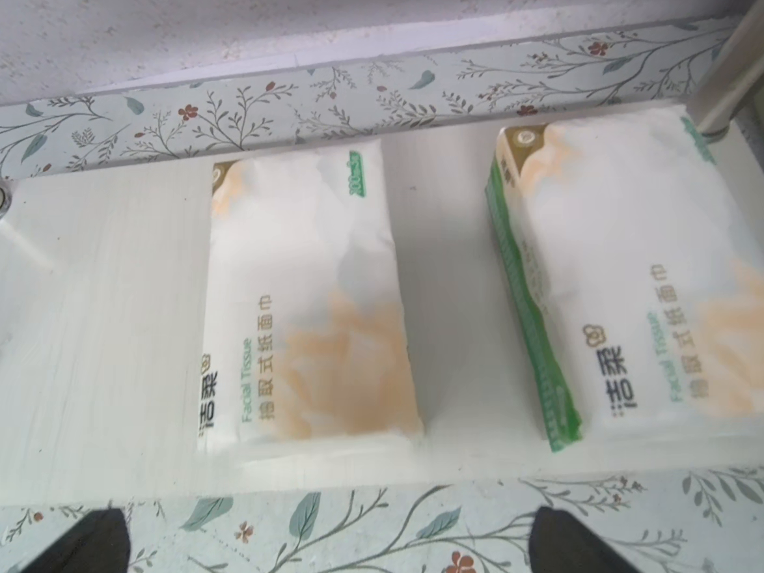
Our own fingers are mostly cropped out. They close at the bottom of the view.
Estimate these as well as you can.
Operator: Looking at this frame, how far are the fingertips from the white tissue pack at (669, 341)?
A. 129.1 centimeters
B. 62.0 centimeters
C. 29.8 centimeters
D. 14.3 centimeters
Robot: D.
